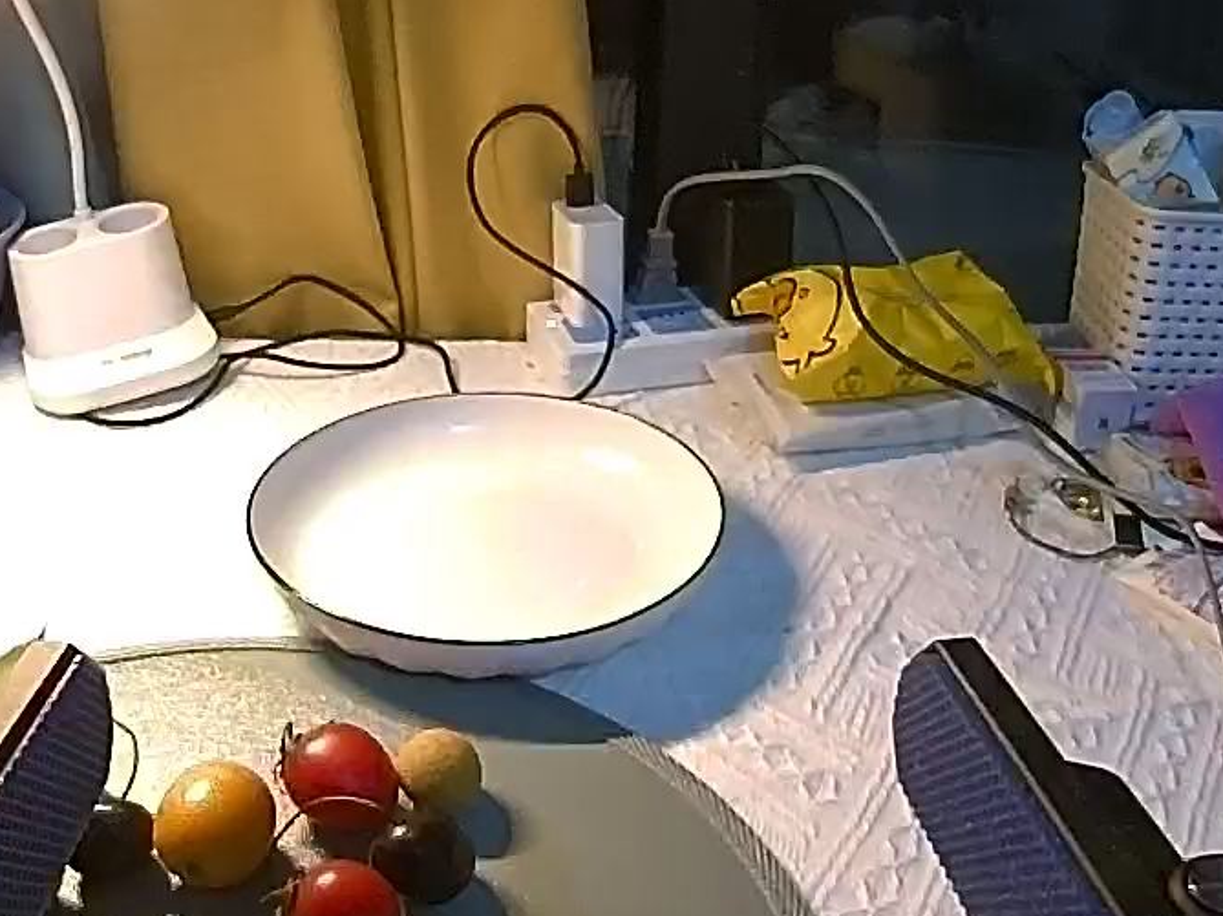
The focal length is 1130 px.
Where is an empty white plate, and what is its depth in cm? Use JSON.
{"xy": [490, 527], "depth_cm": 44.7}
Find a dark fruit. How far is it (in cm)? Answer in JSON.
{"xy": [421, 856], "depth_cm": 26.6}
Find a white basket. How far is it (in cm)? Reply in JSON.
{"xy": [1185, 271], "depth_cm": 47.4}
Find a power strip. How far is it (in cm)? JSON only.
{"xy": [653, 330], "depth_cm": 58.0}
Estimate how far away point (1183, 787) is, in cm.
28.9
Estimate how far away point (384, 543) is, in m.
0.436
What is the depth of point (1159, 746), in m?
0.308
